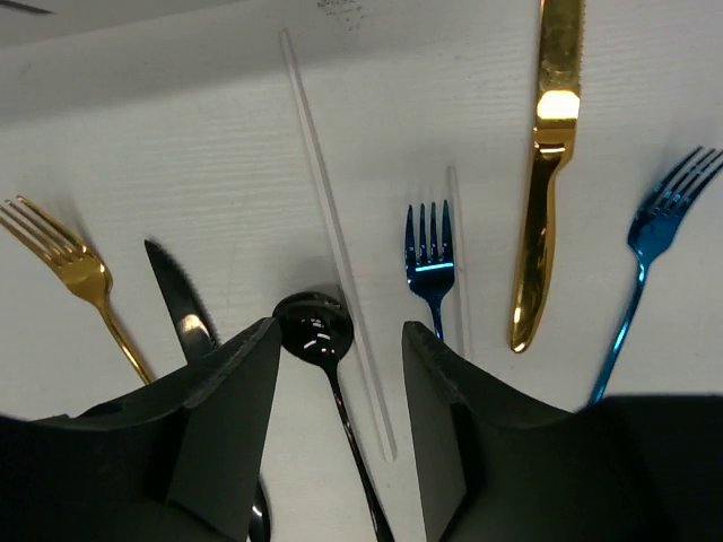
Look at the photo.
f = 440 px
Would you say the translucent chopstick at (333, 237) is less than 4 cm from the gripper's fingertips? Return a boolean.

false

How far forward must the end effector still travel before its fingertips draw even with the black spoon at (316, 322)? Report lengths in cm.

3.2 cm

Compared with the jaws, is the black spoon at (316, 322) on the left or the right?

left

